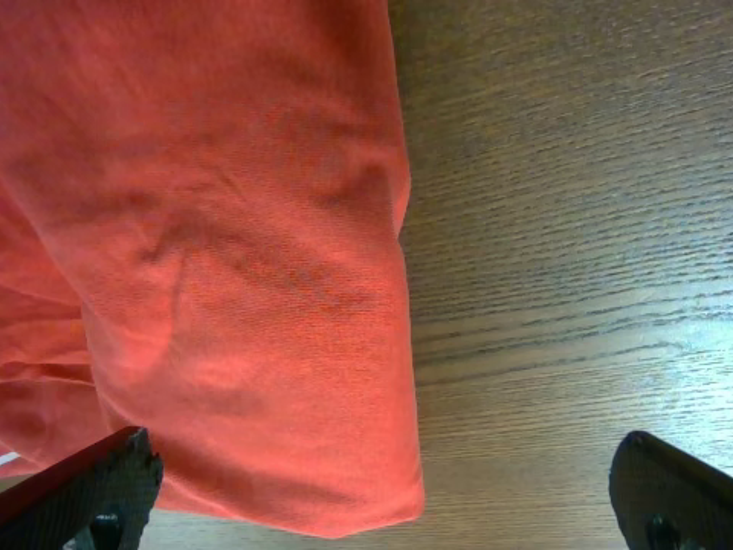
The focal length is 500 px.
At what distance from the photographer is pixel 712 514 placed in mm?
66

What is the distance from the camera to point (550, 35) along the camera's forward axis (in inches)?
5.62

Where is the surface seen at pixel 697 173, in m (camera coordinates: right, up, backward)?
(0.103, 0.032, -0.150)

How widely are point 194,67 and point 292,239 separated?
52mm

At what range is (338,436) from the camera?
0.170 metres

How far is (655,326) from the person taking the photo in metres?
0.172

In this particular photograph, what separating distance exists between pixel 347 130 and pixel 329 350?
0.067m

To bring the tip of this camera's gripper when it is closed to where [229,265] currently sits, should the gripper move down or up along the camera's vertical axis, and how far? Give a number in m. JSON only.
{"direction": "up", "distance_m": 0.038}

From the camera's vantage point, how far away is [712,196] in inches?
5.98

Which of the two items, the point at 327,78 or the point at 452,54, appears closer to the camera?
the point at 327,78

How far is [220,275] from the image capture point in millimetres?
154

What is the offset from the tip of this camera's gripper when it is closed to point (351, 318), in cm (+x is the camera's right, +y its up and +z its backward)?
(-0.7, 2.1, -5.8)

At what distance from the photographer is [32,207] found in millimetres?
156

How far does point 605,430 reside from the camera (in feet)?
0.635

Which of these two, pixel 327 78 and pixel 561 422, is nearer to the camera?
pixel 327 78

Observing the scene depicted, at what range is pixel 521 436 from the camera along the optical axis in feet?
0.664

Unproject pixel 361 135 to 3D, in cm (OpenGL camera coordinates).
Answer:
(-0.1, 3.8, -13.6)

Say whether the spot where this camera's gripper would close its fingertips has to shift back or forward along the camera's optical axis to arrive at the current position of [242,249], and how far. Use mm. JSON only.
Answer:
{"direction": "forward", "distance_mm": 55}

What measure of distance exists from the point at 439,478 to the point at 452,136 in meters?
0.149

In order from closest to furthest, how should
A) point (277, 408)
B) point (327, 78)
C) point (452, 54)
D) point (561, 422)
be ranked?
point (327, 78) < point (452, 54) < point (277, 408) < point (561, 422)

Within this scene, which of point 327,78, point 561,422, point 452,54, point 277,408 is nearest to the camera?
point 327,78

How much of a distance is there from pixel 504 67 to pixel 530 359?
10.5cm

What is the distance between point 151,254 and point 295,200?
2.00 inches

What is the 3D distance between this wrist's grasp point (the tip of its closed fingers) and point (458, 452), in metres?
0.130

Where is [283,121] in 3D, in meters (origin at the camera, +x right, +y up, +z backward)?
(-0.022, 0.041, -0.134)

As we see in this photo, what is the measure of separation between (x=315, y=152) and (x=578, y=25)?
85 mm
